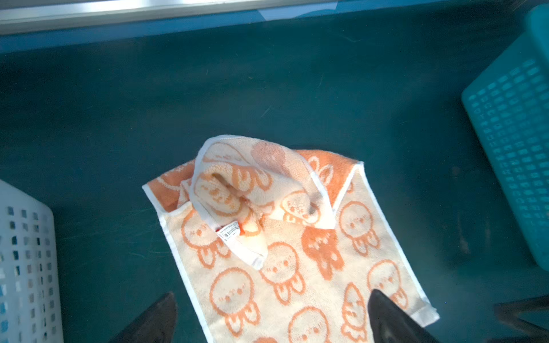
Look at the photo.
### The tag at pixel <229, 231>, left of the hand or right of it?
Left.

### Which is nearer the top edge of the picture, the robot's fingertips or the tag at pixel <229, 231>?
The tag at pixel <229, 231>.

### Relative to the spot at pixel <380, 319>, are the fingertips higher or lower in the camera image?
Higher.

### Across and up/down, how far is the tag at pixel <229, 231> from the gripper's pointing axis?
Left by 4.1cm / down by 4.4cm.

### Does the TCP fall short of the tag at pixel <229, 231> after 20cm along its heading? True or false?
False.

